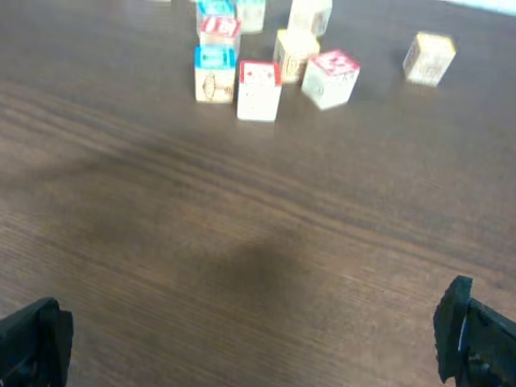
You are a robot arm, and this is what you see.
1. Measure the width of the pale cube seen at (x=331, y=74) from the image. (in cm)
4.1 cm
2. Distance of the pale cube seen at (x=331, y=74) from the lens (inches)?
10.5 in
